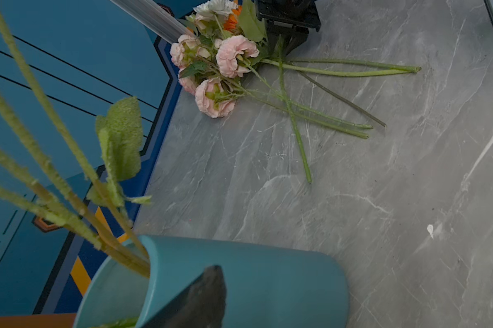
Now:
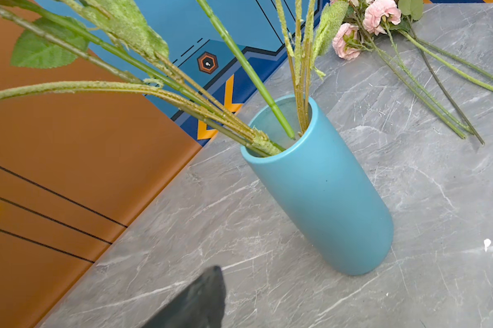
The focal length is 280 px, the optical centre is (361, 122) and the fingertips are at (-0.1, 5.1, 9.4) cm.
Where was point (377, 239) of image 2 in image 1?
[333, 297]
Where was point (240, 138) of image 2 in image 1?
out of view
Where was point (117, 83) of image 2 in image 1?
out of view
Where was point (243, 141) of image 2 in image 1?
out of view
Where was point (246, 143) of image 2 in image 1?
out of view
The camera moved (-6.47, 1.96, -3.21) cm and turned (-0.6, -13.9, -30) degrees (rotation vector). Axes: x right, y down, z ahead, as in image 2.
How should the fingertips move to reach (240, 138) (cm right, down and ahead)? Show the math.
Match in image 1: out of view, so can't triangulate
Depth ≈ 21.9 cm
Right of the camera = (x − centre x) × depth / focal length = (240 − 361) × 21.9 / 280 = -9.5 cm
Down from the camera = (y − centre y) × depth / focal length = (138 − 122) × 21.9 / 280 = 1.3 cm
From the fingertips = (right, down, depth) − fingertips = (-9.5, 1.3, 21.9) − (-0.1, 5.1, 9.4) = (-9.4, -3.8, 12.5) cm
Would the fingertips close on that exact spot? no
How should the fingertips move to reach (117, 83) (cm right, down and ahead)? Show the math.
Match in image 1: out of view, so can't triangulate
Depth ≈ 18.3 cm
Right of the camera ≈ -15.9 cm
Down from the camera ≈ -2.3 cm
From the fingertips = (right, down, depth) − fingertips = (-15.9, -2.3, 18.3) − (-0.1, 5.1, 9.4) = (-15.8, -7.4, 8.9) cm
Would the fingertips close on that exact spot? no
